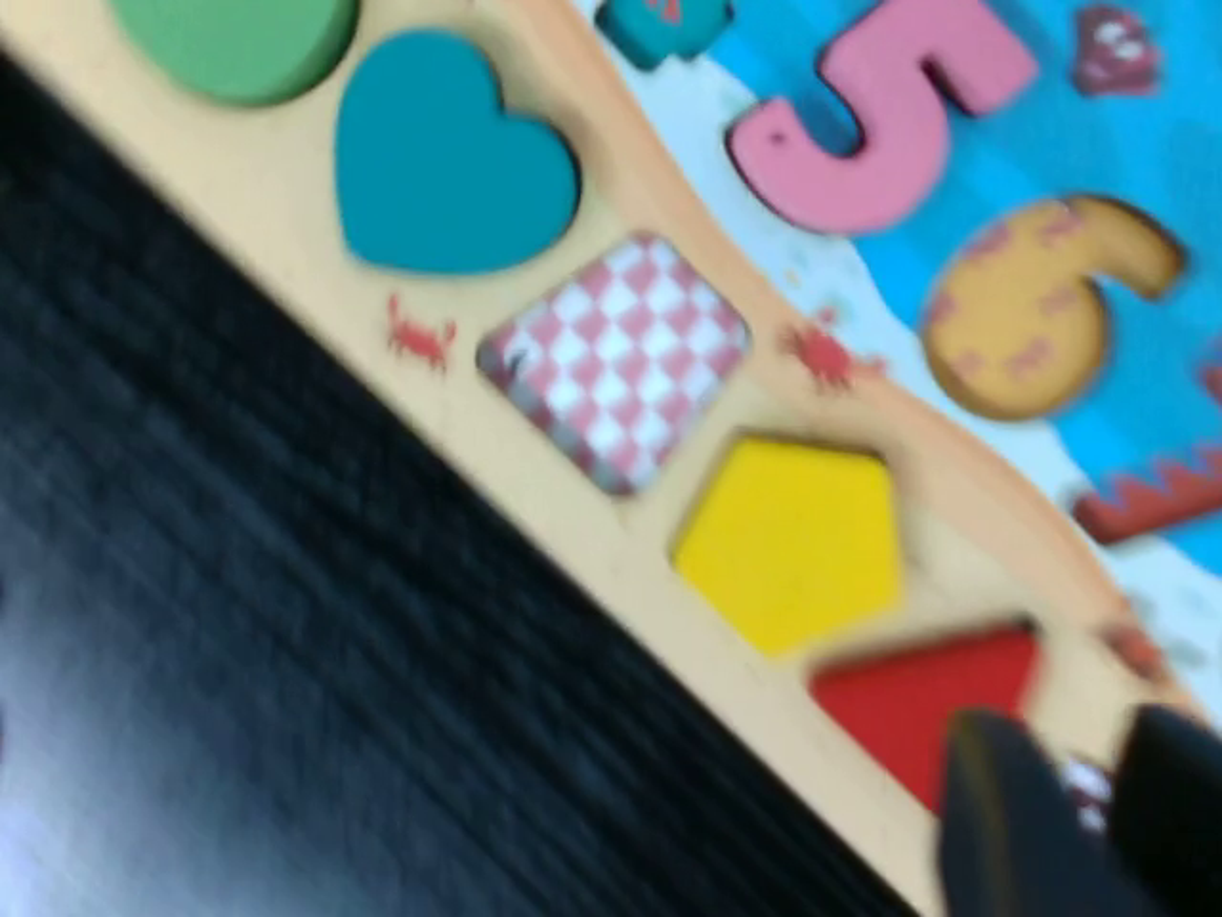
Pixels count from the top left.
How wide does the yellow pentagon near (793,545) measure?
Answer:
3.6 cm
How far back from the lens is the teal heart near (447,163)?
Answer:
17.5 cm
